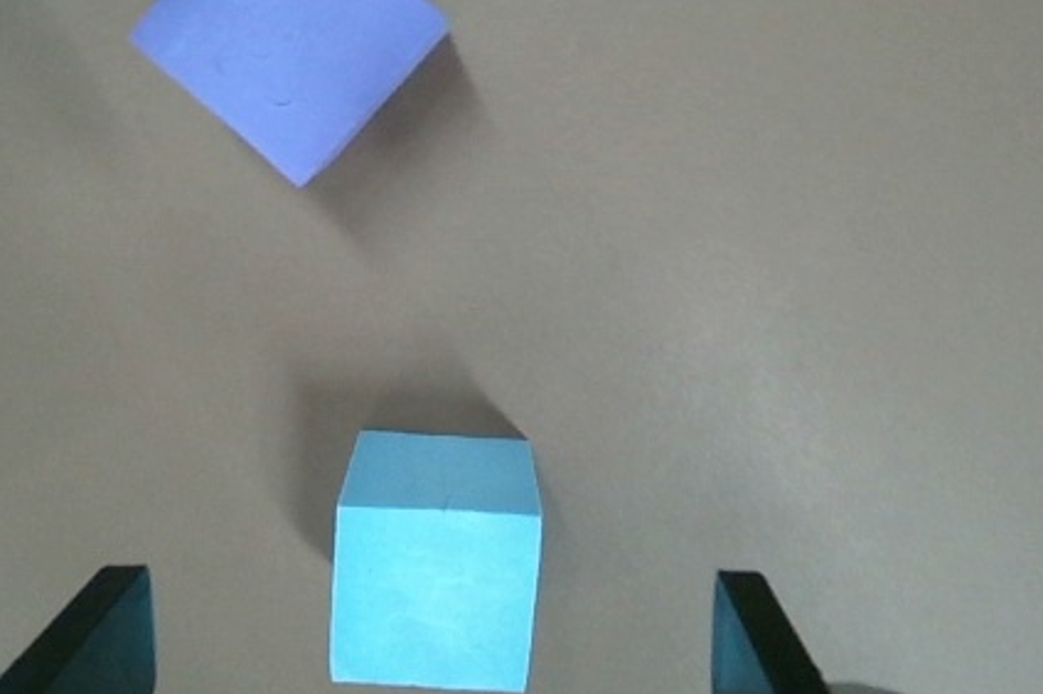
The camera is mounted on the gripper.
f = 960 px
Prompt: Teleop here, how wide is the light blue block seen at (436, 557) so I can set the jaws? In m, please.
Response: 0.061

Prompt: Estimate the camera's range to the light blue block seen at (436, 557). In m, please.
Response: 0.279

